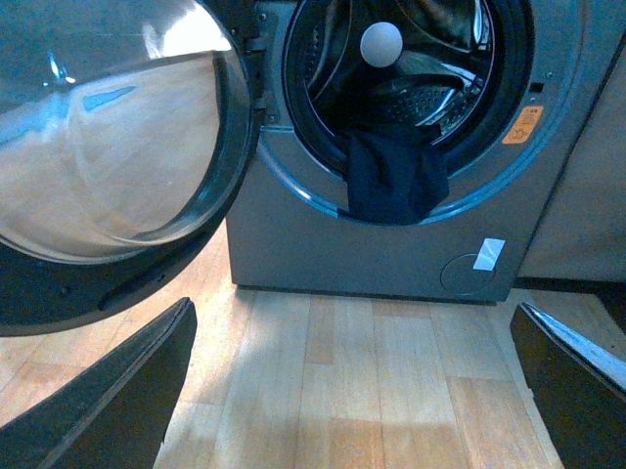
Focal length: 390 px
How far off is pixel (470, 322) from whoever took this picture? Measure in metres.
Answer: 0.840 m
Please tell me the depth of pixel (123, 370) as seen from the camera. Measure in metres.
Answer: 0.073 m
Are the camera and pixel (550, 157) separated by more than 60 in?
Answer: no
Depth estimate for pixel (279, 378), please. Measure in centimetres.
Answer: 73.3 cm
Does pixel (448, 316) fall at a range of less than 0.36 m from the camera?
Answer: no
